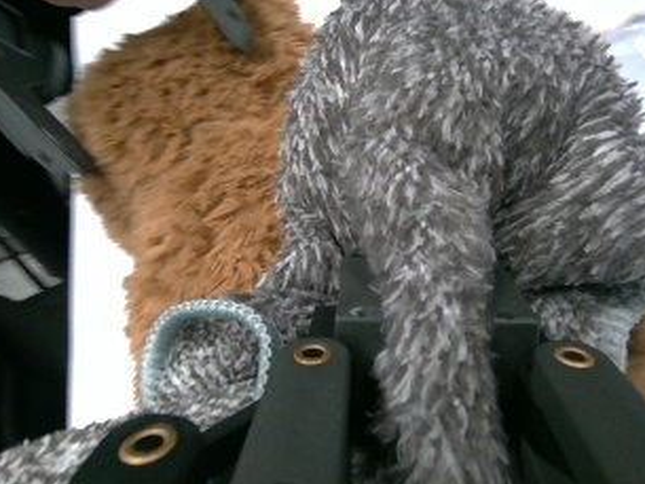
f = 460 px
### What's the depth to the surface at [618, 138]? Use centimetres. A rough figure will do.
The depth is 9 centimetres.

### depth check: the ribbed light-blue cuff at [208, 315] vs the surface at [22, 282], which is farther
That's the surface at [22, 282].

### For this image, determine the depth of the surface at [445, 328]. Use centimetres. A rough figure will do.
Roughly 7 centimetres.

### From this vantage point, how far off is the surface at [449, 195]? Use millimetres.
78 millimetres from the camera.

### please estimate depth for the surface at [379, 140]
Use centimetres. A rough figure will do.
It's 8 centimetres away.

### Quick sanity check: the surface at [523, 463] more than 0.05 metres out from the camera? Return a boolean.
true

